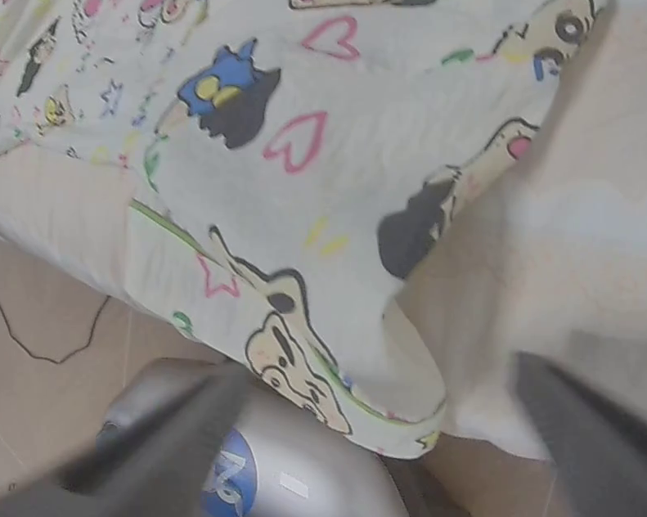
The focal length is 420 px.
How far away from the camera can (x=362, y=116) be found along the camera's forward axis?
123 mm

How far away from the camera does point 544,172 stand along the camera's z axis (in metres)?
0.113

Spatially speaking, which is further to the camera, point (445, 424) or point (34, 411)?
point (34, 411)

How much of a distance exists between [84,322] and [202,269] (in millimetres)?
1040

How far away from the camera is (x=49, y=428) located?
3.707ft

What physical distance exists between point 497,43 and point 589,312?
0.279 feet

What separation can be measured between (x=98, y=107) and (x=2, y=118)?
17.1 centimetres

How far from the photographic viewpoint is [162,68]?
0.186 metres

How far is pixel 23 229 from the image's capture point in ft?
0.999

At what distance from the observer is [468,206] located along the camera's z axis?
126 mm

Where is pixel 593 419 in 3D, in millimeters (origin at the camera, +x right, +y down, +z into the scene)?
(51, 34, 73)

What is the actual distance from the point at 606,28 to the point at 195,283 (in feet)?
0.588

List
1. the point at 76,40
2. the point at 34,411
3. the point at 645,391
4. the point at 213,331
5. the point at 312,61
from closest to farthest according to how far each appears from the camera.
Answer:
the point at 645,391, the point at 312,61, the point at 213,331, the point at 76,40, the point at 34,411

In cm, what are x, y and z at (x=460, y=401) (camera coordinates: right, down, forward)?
(4.3, 4.7, 13.3)

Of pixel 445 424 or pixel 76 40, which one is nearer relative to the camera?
pixel 445 424

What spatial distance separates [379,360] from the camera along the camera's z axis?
4.78 inches

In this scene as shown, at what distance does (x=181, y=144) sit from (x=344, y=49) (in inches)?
2.80

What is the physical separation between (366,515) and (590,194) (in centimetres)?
37.9

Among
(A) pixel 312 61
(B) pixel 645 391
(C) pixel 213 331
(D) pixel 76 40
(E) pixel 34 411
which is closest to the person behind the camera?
(B) pixel 645 391

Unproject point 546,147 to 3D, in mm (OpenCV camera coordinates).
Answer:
(67, -31, 112)

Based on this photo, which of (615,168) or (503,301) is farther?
(503,301)

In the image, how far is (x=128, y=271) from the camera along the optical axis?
0.670 feet

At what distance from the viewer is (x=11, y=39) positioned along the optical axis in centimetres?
32.4
